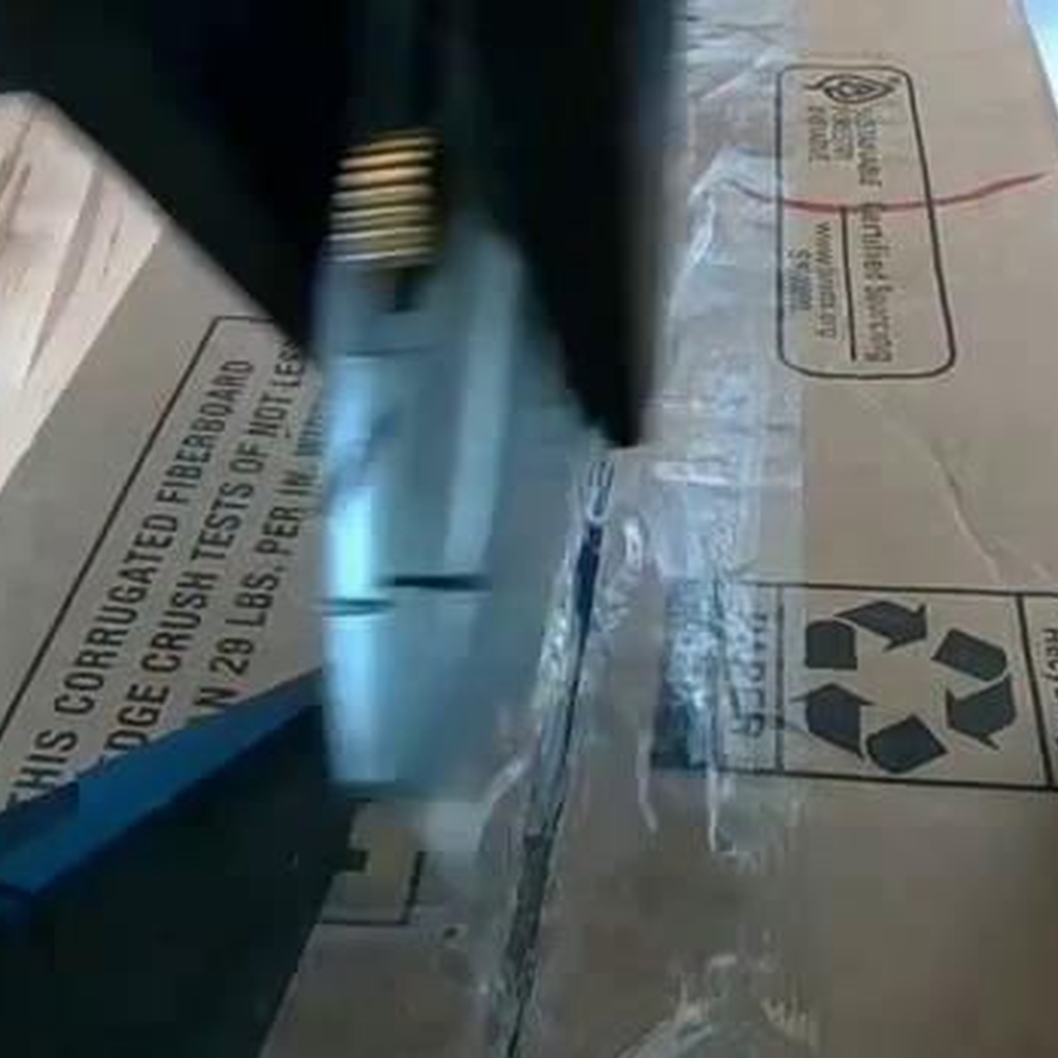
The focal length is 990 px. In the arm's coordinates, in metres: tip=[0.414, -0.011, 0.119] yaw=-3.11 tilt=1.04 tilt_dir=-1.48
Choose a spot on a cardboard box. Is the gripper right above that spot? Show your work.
Cardboard box: pixel (755, 880)
Going straight down, the gripper lands at: (738, 754)
Error right in the picture ≈ 0.002 m
Error up in the picture ≈ -0.015 m
Picture right, in the arm's axes = (cos(yaw), sin(yaw)) = (cos(-3.11), sin(-3.11)) = (-1.000, -0.032)
Picture up, in the arm's axes = (-sin(yaw), cos(yaw)) = (0.032, -1.000)
Move = error right * picture right + error up * picture up = 0.002 * (-1.000, -0.032) + (-0.015) * (0.032, -1.000) = (-0.002, 0.015) m
Goal = tip + move = (0.414, -0.011) + (-0.002, 0.015) = (0.412, 0.004) m
Length of the move = sqrt((-0.002)^2 + 0.015^2) = 0.015 m
Lined up (within 0.02 m)? 0.015 < 0.02, so yes
